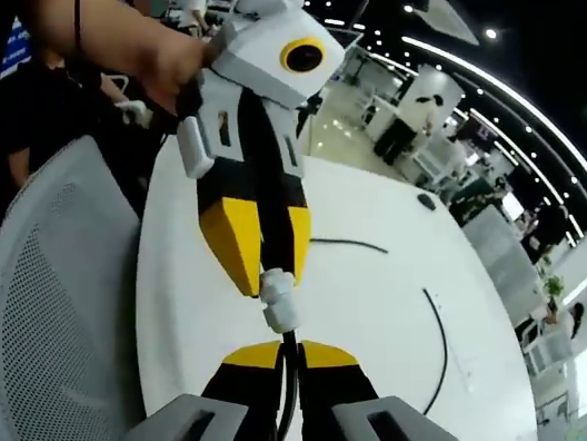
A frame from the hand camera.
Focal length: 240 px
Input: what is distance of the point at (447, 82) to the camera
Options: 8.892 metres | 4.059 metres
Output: 4.059 metres
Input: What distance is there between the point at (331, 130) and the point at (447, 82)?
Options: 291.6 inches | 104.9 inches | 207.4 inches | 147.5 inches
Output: 147.5 inches
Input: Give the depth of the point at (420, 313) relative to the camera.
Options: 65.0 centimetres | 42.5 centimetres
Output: 42.5 centimetres
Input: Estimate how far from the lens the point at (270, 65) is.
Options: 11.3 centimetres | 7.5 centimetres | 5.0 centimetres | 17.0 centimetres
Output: 11.3 centimetres
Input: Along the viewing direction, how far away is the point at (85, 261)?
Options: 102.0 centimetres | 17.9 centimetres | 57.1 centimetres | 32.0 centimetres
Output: 17.9 centimetres
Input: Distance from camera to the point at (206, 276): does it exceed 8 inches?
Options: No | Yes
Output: Yes
